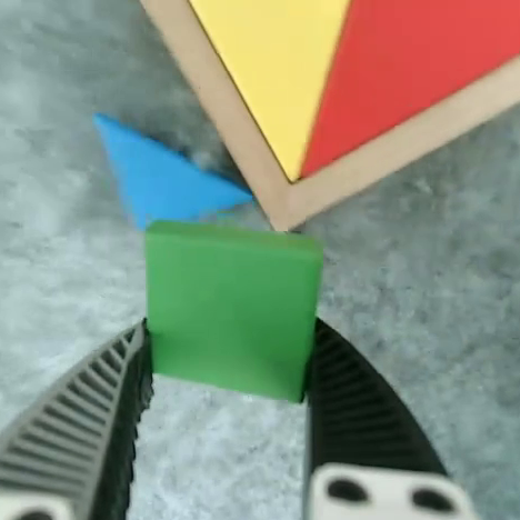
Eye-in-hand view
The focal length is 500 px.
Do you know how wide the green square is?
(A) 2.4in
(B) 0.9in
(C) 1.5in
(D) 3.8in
C
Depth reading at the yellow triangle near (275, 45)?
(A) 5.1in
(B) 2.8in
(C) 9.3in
A
